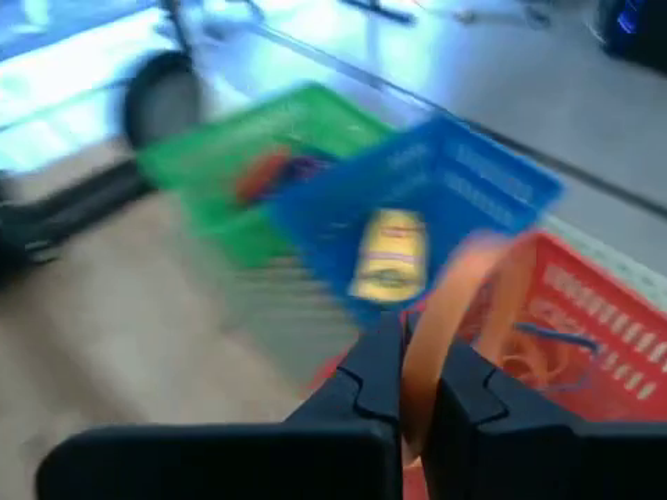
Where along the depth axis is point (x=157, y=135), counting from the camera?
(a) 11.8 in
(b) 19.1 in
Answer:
b
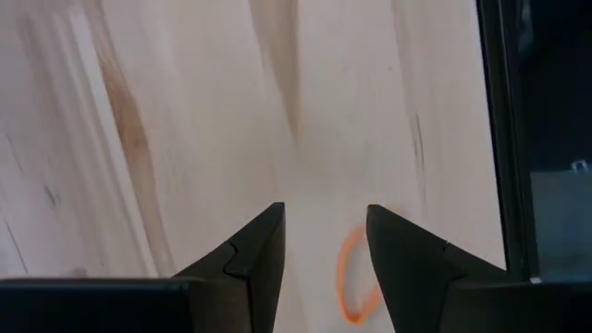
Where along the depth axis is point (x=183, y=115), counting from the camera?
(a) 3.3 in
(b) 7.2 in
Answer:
b
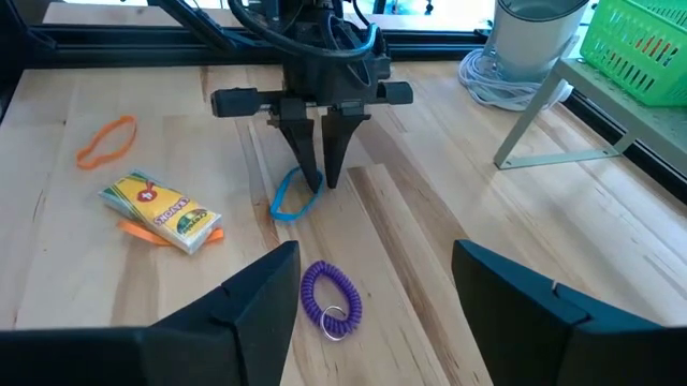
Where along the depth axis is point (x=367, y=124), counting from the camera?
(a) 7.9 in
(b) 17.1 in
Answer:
b
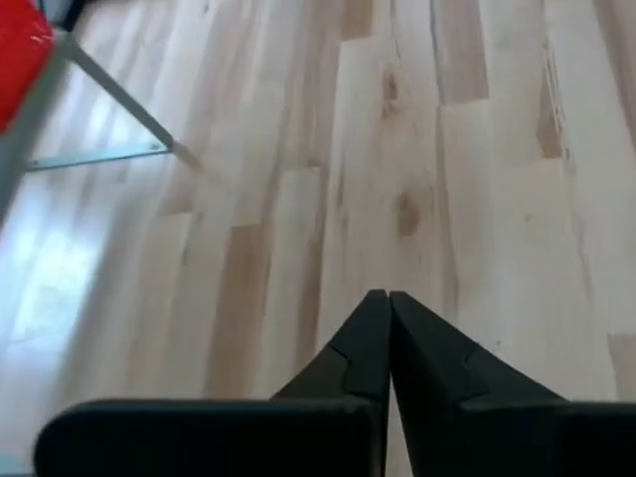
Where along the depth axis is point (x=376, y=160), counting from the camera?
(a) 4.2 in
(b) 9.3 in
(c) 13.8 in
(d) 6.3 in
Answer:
c
